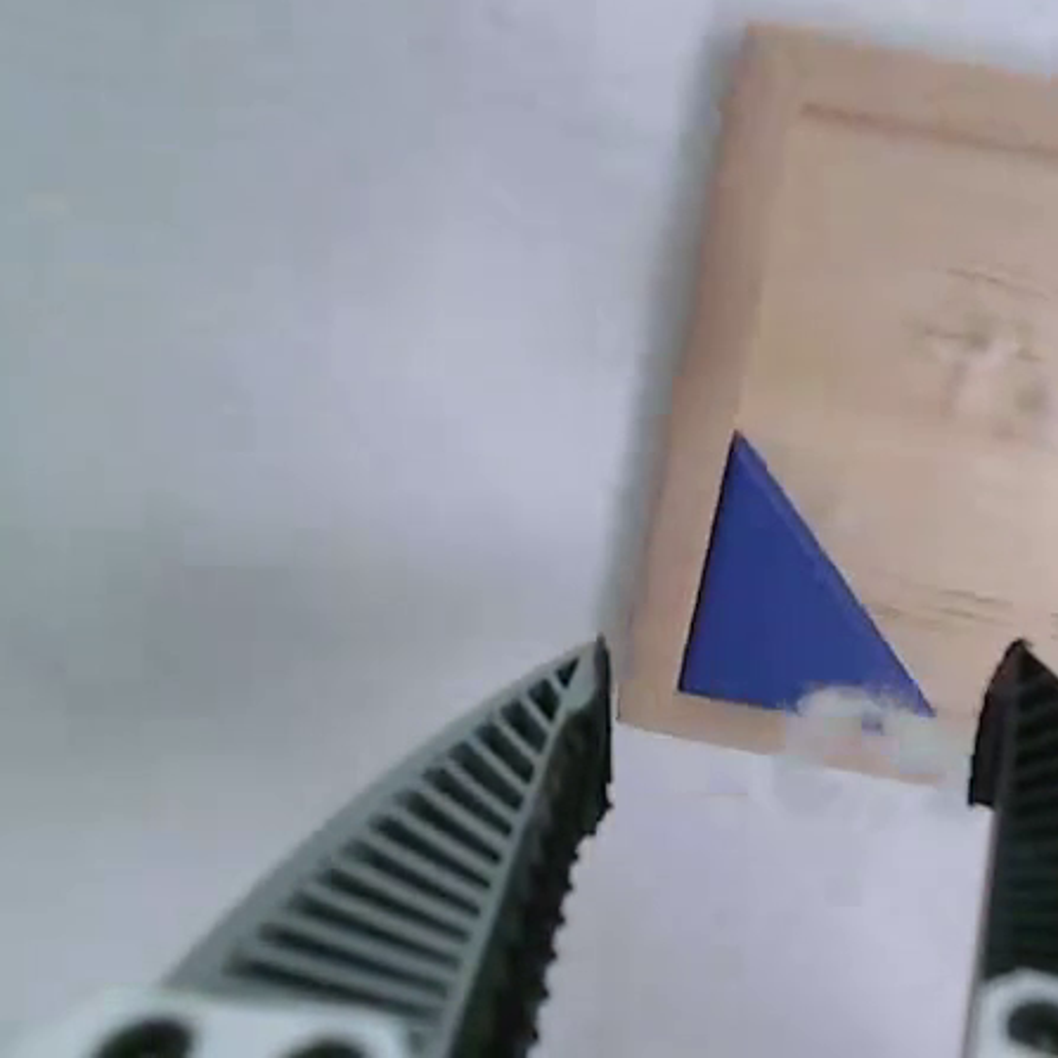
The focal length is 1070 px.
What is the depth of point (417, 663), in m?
0.196
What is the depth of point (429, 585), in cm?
19.0
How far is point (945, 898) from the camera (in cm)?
21.0
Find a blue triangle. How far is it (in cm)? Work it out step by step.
Position in the image: (779, 630)
Edge pixels: (682, 677), (836, 571)
Apparent span = sqrt((836 - 682)^2 + (677 - 571)^2) = 187 px
Physical span ≈ 3.3 cm
Depth = focal length * physical span / apparent span = 1070 * 3.3 / 187 = 18.9 cm
